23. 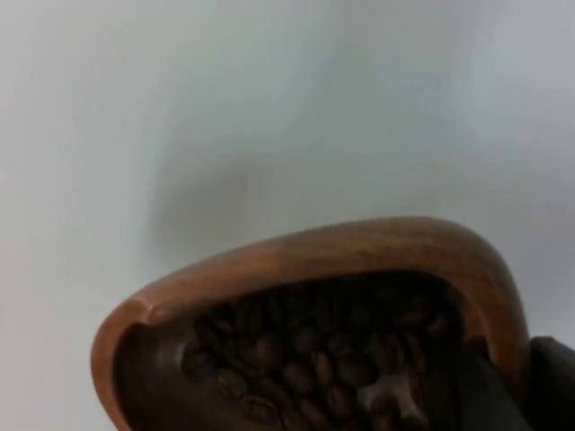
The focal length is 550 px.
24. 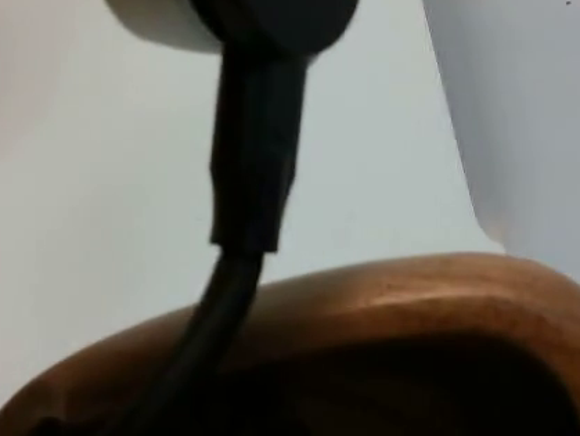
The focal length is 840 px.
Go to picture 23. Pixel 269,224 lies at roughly 20.2 cm from the camera.
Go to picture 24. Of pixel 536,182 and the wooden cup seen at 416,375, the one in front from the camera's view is the wooden cup seen at 416,375.
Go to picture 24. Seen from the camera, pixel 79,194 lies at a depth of 36.3 cm.
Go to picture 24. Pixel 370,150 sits 50.7 cm from the camera.
